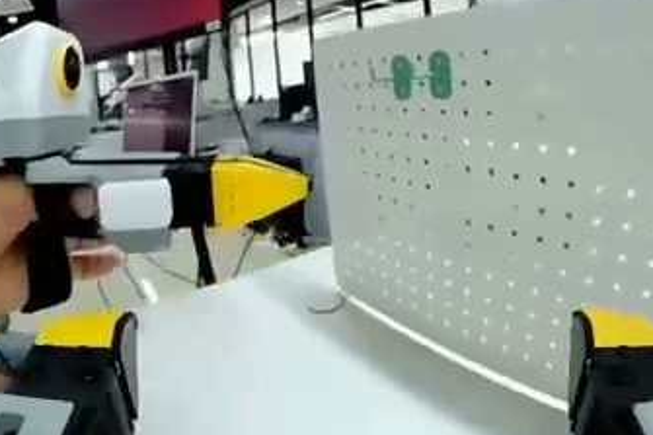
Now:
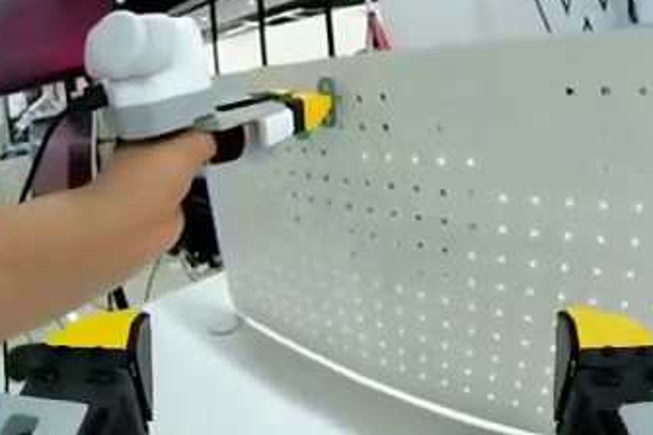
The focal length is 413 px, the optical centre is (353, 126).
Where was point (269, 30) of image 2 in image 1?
[366, 15]
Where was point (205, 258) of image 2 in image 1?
[294, 238]
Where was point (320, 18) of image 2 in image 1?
[417, 4]
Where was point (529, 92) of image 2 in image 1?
out of view
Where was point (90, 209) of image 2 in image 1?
moved
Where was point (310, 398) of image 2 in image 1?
[420, 387]
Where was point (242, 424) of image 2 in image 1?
[343, 412]
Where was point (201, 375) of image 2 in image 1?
[299, 356]
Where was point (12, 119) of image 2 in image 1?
[102, 96]
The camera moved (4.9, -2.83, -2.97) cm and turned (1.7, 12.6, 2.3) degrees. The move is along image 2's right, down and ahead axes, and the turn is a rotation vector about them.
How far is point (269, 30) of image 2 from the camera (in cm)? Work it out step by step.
In image 1: (366, 15)
Lens distortion: small
With the camera's turn undone = (366, 15) rotated by (-1.7, -12.6, -2.3) degrees = (270, 28)
Parallax in y = 28 - 30 = -2 px, too small to triangulate
Depth ≈ 476.5 cm
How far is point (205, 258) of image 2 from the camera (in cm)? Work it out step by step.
In image 1: (294, 238)
Lens distortion: too large to triangulate
Depth ≈ 249.1 cm
